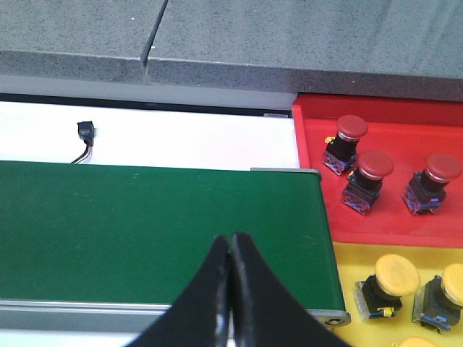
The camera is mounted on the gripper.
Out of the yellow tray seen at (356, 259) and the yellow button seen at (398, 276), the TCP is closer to the yellow button.
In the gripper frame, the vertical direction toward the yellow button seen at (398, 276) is down.
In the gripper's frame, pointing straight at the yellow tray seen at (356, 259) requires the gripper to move down.
